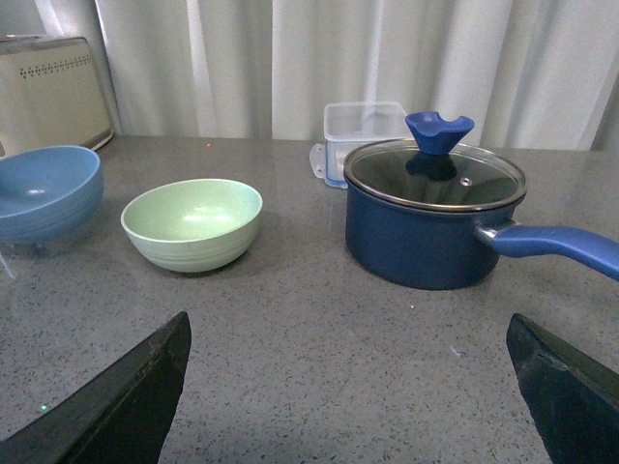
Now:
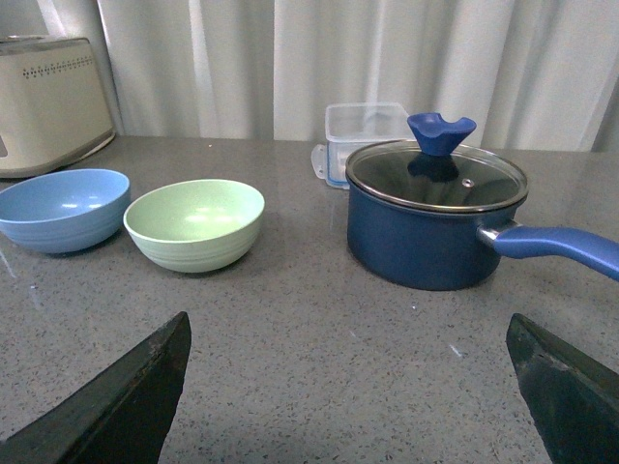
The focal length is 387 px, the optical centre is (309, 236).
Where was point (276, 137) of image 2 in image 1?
[274, 136]
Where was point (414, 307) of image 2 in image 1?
[412, 307]
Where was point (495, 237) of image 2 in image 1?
[494, 236]
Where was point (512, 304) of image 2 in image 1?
[510, 303]
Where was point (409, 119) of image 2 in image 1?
[407, 118]
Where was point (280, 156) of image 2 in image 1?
[278, 155]
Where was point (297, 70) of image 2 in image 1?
[295, 69]
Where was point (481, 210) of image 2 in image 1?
[479, 209]
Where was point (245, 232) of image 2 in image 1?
[243, 231]
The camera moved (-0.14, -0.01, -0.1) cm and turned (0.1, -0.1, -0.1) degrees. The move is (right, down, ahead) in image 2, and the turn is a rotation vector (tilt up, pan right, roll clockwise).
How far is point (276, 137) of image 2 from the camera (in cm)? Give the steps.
In image 1: (274, 136)
Lens distortion: small
Without the rotation = (274, 136) rotated by (-0.1, 0.1, 0.1) degrees = (275, 137)
Parallax in x = 275 - 276 = -1 px, too small to triangulate
Depth by eye ≈ 74.9 cm
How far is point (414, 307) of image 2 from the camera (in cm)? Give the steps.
In image 1: (412, 307)
Lens distortion: small
Without the rotation = (412, 307) rotated by (-0.1, 0.1, 0.1) degrees = (413, 308)
Parallax in x = 413 - 414 = -1 px, too small to triangulate
Depth by eye ≈ 33.2 cm
